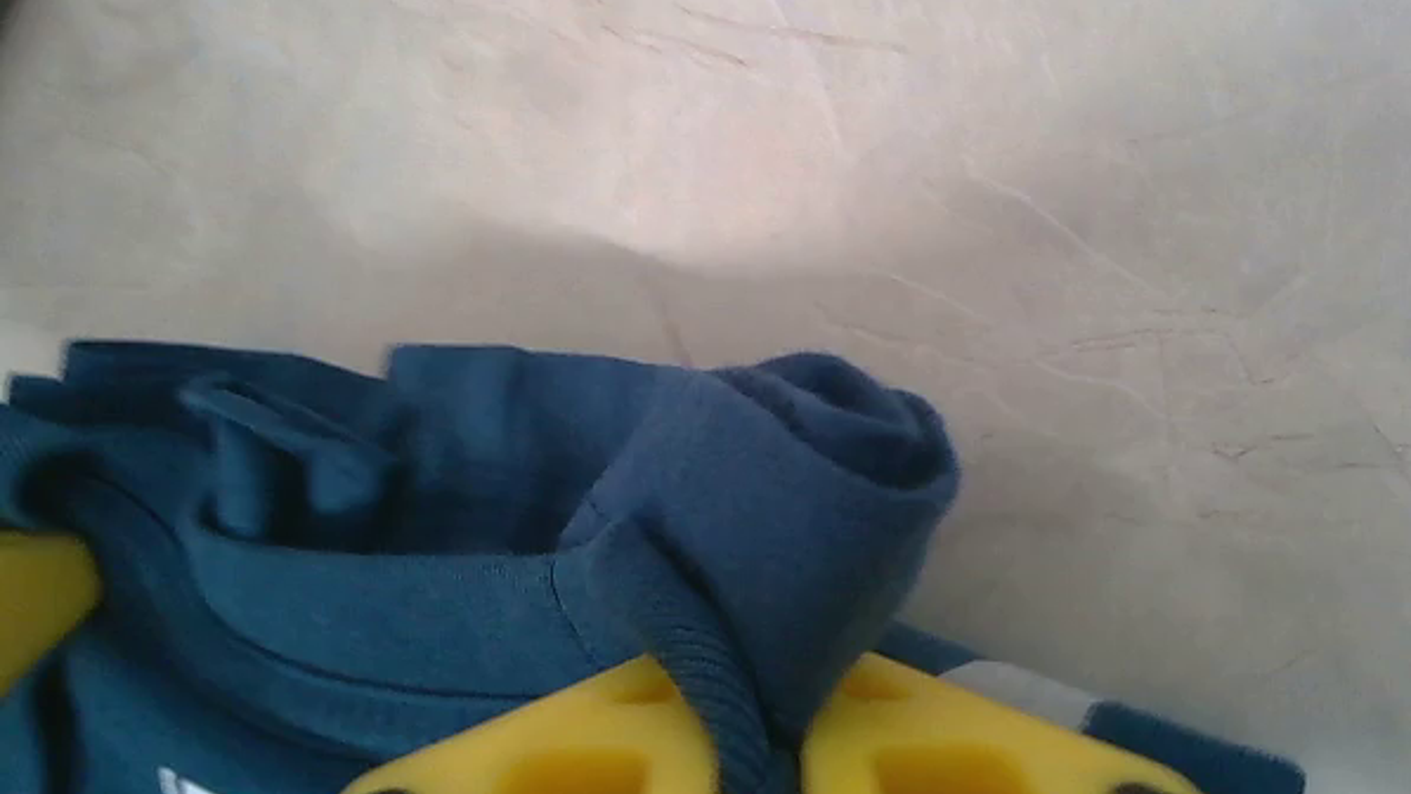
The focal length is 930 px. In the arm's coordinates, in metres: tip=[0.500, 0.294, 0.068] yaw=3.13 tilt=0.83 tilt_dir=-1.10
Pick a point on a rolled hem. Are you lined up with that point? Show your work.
Rolled hem: at (804, 480)
Spot straight below the gripper: (908, 656)
Offset right in the image ≈ 0.014 m (measured in the arm's xy plane; from this camera angle, the point appears left of the landing spot)
Offset up in the image ≈ 0.019 m
Image right, in the arm's axes = (cos(yaw), sin(yaw)) = (cos(3.13), sin(3.13)) = (-1.000, 0.012)
Image up, in the arm's axes = (-sin(yaw), cos(yaw)) = (-0.012, -1.000)
Move = offset right × image right + offset up × image up = 0.014 × (-1.000, 0.012) + 0.019 × (-0.012, -1.000) = (-0.014, -0.019) m
New position = tip + move = (0.500, 0.294) + (-0.014, -0.019) = (0.486, 0.275) m
Distance to move = √((-0.014)² + (-0.019)²) = 0.024 m
Lined up (within 0.02 m)? 0.024 ≥ 0.02, so no
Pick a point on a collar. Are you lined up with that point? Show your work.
Collar: at (355, 599)
Spot straight below the gripper: (908, 656)
Offset right in the image ≈ -0.062 m
Offset up in the image ≈ 0.009 m
Image right, in the arm's axes = (cos(yaw), sin(yaw)) = (cos(3.13), sin(3.13)) = (-1.000, 0.012)
Image up, in the arm's axes = (-sin(yaw), cos(yaw)) = (-0.012, -1.000)
Move = offset right × image right + offset up × image up = -0.062 × (-1.000, 0.012) + 0.009 × (-0.012, -1.000) = (0.062, -0.010) m
New position = tip + move = (0.500, 0.294) + (0.062, -0.010) = (0.562, 0.284) m
Distance to move = √(0.062² + (-0.010)²) = 0.063 m
Lined up (within 0.02 m)? 0.063 ≥ 0.02, so no
